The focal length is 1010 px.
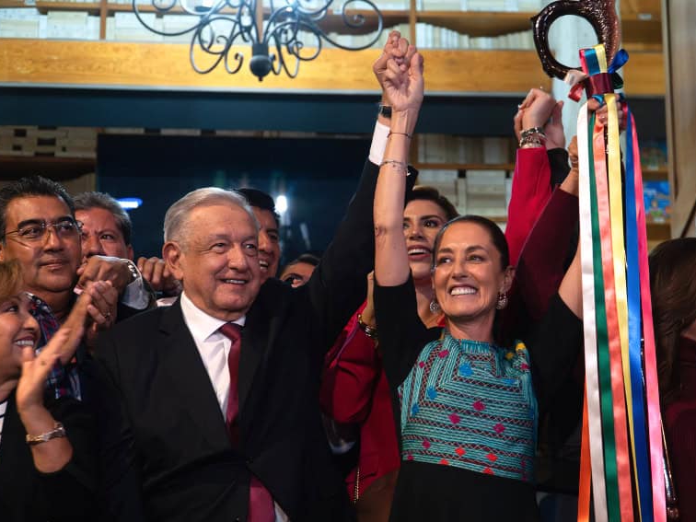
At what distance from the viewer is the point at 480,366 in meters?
2.00

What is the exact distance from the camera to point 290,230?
756 centimetres

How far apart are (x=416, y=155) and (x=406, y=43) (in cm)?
565

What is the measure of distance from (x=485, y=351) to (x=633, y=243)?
0.36 metres

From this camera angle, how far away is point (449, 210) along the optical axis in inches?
107

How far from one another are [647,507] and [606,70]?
0.85 meters

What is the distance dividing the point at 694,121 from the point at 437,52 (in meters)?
3.68

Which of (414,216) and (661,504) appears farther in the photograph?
(414,216)

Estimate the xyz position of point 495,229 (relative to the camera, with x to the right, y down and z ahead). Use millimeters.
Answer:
(320, -68, 2181)

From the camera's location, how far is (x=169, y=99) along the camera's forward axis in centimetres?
730

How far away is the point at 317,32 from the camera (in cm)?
514

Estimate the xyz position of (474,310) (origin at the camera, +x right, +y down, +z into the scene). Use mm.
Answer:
(259, 102, 2064)

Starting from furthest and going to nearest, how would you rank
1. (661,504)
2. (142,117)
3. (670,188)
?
(142,117), (670,188), (661,504)

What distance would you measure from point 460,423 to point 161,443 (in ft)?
1.92

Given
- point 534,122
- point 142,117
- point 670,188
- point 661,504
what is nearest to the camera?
point 661,504

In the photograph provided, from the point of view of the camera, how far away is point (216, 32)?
7.40 m

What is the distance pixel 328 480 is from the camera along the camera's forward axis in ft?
6.81

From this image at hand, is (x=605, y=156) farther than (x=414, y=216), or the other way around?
(x=414, y=216)

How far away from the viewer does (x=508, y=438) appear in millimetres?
1936

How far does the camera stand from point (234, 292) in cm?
213

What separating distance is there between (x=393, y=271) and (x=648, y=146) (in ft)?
20.0

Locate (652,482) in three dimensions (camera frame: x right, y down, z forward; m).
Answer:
(0.54, 0.40, 1.79)
